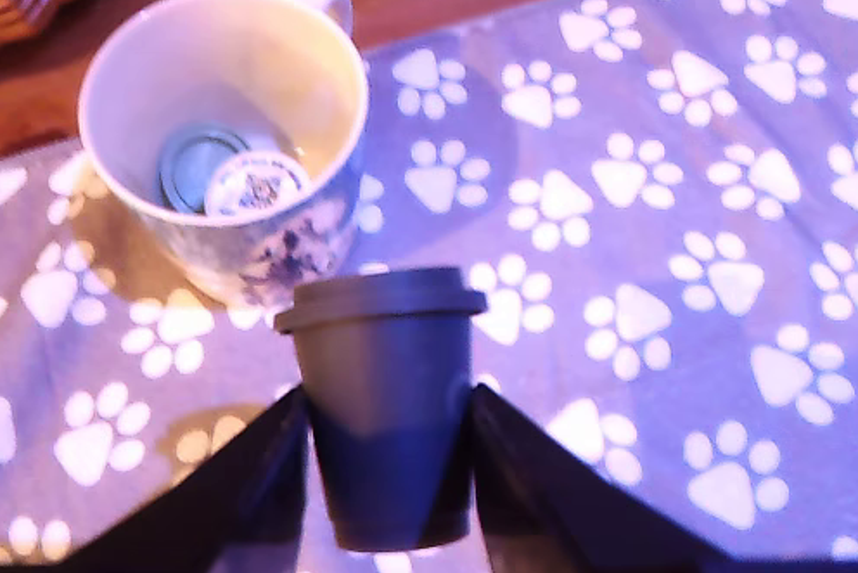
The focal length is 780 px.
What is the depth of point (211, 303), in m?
0.281
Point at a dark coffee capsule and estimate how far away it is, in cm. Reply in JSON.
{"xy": [381, 386], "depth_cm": 11.2}
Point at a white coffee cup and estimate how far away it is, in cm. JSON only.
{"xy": [296, 56], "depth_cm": 25.1}
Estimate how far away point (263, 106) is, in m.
0.276
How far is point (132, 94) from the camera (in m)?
0.244
